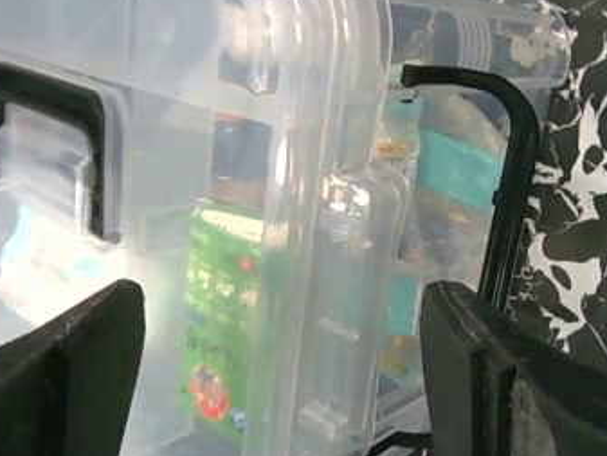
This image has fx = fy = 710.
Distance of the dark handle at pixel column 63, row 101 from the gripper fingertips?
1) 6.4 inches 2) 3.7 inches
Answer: 2
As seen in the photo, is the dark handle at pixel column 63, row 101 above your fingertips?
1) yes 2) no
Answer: 1
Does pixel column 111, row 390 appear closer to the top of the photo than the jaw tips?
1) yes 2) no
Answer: 2
